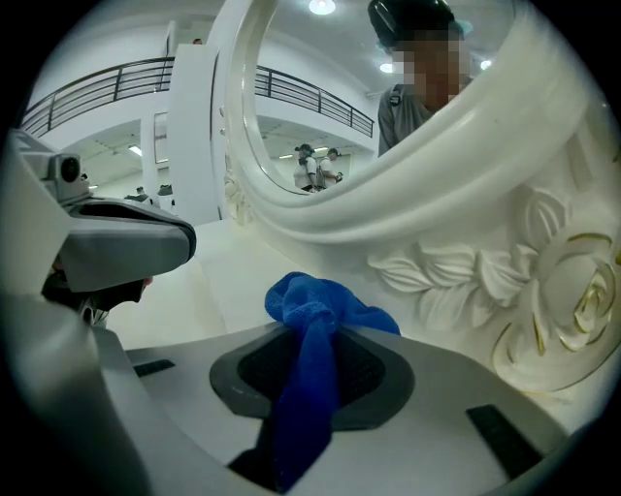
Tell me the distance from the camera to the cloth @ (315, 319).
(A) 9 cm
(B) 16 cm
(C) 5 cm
A
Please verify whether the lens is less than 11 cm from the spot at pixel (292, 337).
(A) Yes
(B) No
A
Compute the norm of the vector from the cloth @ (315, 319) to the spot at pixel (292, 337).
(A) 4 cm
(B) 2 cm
B
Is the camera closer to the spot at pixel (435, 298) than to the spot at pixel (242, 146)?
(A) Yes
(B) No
A
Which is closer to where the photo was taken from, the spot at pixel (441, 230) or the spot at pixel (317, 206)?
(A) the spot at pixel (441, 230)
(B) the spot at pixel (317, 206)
A
